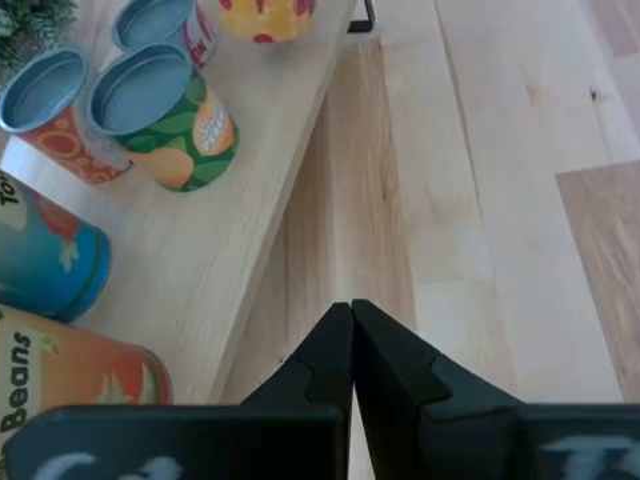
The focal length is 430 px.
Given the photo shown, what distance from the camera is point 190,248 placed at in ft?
0.791

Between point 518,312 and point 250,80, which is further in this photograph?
point 250,80

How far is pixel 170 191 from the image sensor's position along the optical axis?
0.864 ft

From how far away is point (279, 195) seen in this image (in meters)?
0.240

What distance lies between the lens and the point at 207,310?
222 mm

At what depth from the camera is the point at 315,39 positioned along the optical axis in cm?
28.3

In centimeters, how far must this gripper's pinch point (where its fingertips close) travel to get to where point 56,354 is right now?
11.1

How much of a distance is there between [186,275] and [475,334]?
0.157 m

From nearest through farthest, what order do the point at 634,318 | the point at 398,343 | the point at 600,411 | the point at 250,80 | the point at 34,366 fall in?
the point at 600,411, the point at 398,343, the point at 34,366, the point at 634,318, the point at 250,80

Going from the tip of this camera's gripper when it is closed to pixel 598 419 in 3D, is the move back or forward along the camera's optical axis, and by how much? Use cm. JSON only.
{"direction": "back", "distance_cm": 7.4}

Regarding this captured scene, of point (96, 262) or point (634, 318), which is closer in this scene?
point (634, 318)

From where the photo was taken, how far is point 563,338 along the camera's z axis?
214 mm

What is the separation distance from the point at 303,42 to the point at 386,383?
263 millimetres

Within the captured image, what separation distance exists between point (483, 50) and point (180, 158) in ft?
0.709

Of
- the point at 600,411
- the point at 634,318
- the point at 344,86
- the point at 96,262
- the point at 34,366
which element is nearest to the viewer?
the point at 600,411

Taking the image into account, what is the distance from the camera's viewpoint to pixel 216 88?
0.290 metres

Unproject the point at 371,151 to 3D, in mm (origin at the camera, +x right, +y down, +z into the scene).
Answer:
(34, -59, 289)

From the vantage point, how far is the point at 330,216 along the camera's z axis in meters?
0.277

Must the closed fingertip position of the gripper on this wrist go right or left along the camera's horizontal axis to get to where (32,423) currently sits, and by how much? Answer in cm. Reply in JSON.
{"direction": "left", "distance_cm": 3.1}

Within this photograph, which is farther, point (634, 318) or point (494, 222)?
point (494, 222)

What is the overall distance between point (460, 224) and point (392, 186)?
4.9 centimetres

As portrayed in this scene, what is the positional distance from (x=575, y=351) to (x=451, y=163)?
125 millimetres

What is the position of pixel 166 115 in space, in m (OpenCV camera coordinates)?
(-0.076, -0.062, 0.211)

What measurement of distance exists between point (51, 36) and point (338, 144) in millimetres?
274

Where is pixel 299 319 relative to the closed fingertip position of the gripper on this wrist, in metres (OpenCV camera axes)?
(-0.019, 0.026, 0.144)

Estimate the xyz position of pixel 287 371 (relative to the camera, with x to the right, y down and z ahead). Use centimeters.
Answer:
(-0.5, 2.1, 6.8)

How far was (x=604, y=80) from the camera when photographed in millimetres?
265
